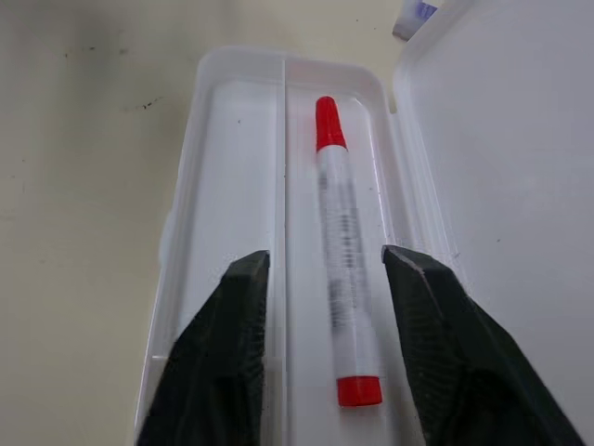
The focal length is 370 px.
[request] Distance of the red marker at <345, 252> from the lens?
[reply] The depth is 0.130m.
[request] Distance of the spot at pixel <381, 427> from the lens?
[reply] The depth is 0.112m.
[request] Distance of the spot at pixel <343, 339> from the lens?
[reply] The depth is 0.115m.
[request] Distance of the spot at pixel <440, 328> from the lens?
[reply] The depth is 0.066m.
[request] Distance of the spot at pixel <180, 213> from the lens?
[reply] The depth is 0.131m.
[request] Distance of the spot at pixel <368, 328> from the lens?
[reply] The depth is 0.118m.
